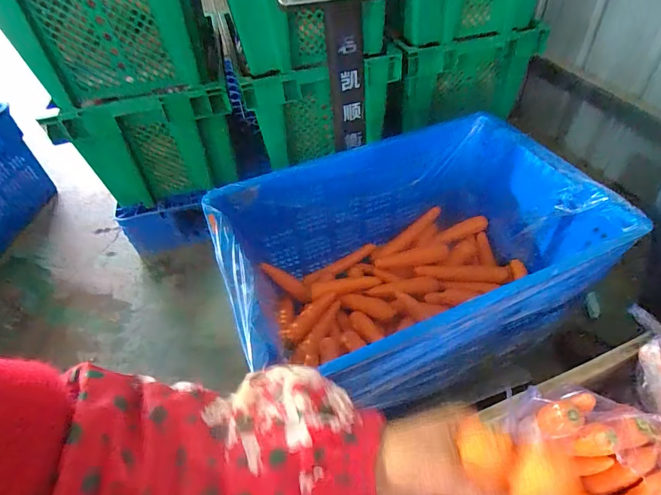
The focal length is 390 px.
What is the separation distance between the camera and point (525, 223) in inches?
28.29

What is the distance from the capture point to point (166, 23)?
0.71 meters

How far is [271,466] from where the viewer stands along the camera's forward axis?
0.835ft

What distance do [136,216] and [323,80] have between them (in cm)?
56.0

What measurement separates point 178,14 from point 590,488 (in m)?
0.93

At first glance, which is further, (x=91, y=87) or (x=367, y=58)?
(x=367, y=58)

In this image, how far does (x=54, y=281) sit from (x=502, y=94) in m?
1.25

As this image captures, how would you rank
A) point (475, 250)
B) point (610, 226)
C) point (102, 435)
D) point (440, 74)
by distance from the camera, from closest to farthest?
point (102, 435) → point (610, 226) → point (475, 250) → point (440, 74)

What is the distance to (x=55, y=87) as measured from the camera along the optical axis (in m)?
0.71

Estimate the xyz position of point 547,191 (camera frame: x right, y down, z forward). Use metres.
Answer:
(0.368, -0.094, 0.645)

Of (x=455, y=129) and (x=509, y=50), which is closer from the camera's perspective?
(x=455, y=129)

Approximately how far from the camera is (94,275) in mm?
1056

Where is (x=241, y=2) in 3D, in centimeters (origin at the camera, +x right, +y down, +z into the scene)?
(-16.0, -44.8, 72.6)

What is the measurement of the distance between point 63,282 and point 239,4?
0.80 meters

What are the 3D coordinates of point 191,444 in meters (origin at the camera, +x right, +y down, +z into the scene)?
(-0.088, 0.127, 0.258)

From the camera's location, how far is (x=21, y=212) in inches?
43.08

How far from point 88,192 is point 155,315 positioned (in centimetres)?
49.4

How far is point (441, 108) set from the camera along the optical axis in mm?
1051

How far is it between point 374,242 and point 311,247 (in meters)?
0.16

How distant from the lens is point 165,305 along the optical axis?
3.309 feet

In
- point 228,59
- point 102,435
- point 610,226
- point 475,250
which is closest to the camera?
point 102,435

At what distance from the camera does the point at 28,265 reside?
3.446 feet
